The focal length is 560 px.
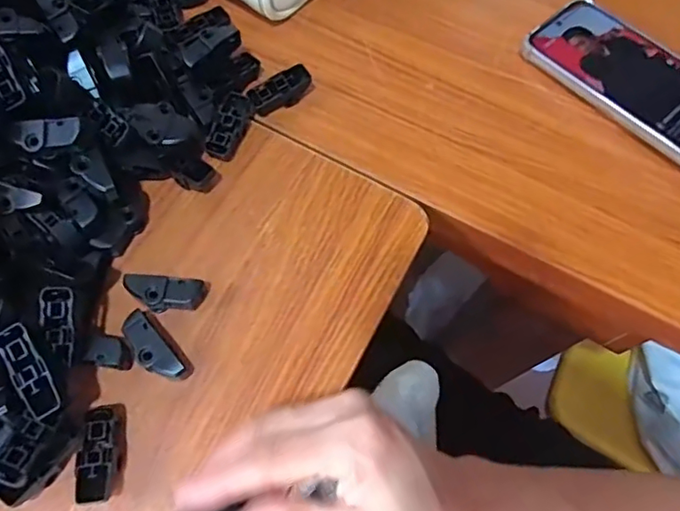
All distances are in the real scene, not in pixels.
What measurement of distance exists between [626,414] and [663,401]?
0.047m

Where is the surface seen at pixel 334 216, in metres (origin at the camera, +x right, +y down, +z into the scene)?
(-0.004, -0.026, 0.370)

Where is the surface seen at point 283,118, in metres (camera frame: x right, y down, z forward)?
(-0.041, -0.099, 0.400)

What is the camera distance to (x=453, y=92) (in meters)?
0.422

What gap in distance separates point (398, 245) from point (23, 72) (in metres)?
0.252

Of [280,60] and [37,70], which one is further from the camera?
[280,60]

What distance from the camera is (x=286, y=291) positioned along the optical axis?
34.9cm

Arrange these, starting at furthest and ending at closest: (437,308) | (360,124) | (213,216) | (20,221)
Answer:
(437,308) > (360,124) > (213,216) > (20,221)

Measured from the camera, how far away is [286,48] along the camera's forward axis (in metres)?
0.423

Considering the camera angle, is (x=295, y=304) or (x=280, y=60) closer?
(x=295, y=304)

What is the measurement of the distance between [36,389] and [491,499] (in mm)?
221

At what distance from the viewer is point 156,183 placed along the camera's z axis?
1.223 feet

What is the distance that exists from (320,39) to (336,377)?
0.259 m

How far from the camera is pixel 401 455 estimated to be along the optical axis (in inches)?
9.06

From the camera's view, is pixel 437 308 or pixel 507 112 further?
pixel 437 308

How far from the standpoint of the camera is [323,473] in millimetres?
227

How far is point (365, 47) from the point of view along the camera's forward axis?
43.1 cm

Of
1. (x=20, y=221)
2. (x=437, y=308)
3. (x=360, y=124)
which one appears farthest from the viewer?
(x=437, y=308)

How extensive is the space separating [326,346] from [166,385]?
0.095m

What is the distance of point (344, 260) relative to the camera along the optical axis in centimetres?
35.7

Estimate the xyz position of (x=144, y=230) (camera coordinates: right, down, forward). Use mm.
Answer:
(-128, -17, 360)

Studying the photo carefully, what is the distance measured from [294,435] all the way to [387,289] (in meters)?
0.139

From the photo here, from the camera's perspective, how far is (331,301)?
34.8 centimetres
